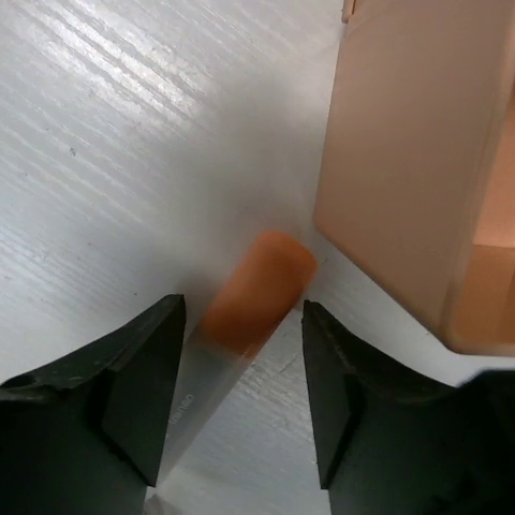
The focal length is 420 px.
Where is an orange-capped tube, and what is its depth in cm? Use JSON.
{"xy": [277, 268], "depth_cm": 14.4}
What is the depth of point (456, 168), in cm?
6.3
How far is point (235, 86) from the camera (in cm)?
13.5
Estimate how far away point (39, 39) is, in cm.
12.6
